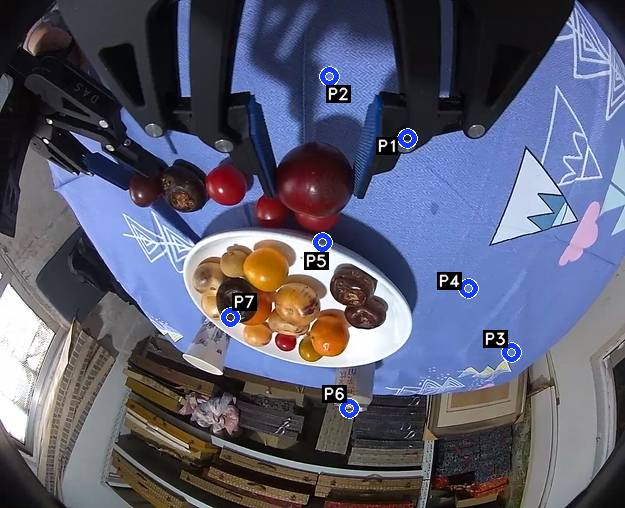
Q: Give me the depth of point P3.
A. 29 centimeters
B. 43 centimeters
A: A
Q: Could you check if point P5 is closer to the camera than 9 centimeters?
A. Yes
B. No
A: B
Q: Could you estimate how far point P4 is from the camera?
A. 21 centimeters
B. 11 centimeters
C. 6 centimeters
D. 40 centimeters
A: A
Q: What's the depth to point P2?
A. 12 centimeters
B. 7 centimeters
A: A
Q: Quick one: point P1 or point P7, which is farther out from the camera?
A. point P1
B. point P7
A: B
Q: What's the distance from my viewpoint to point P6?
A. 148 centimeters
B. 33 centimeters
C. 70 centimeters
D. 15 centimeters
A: B
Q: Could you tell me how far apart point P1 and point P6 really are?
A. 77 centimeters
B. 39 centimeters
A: B
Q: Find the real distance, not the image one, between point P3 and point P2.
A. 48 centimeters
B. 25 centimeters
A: A
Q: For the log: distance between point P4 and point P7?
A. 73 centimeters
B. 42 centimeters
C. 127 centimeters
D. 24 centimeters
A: D
